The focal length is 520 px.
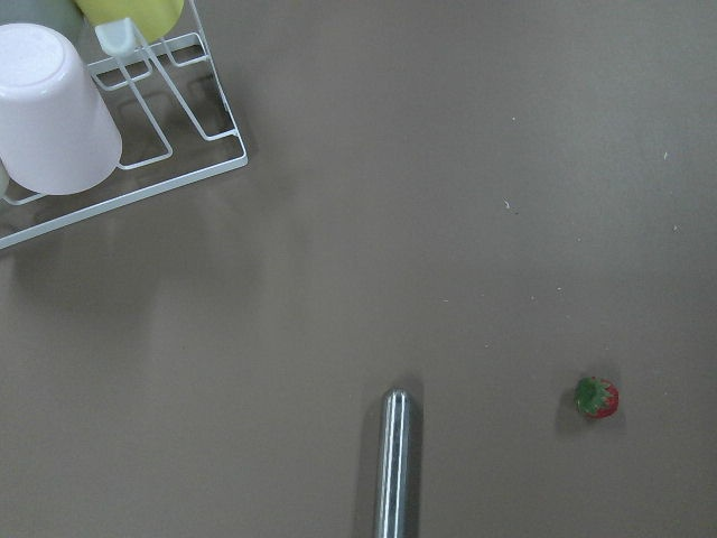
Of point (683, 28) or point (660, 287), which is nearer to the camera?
point (660, 287)

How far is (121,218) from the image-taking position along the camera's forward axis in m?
0.43

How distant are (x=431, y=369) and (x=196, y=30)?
372mm

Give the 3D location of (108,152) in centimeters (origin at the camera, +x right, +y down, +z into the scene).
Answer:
(-16.8, -8.0, 34.9)

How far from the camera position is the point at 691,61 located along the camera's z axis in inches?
20.49

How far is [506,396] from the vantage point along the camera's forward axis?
1.374 feet

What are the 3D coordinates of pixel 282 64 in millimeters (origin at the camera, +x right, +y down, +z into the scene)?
(-70, -192, 482)

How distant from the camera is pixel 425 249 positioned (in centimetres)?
44.6

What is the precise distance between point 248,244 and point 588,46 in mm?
386

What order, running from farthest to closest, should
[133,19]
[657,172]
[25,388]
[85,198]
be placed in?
[657,172]
[85,198]
[25,388]
[133,19]

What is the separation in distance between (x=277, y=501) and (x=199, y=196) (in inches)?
9.91

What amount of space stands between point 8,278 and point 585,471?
0.48 m

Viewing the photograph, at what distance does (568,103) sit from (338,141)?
22.4 cm

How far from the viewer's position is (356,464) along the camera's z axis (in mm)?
396

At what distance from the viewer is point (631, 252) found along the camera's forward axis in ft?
1.51

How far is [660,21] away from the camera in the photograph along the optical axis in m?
0.53

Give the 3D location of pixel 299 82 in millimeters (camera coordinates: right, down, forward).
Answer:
(-54, -174, 478)

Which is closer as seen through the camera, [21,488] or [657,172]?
[21,488]

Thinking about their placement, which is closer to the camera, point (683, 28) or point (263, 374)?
point (263, 374)

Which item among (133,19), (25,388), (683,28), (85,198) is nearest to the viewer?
(133,19)

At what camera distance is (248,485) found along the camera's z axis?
0.39m

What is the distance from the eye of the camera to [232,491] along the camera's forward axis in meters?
0.38

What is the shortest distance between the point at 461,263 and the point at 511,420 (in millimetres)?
133
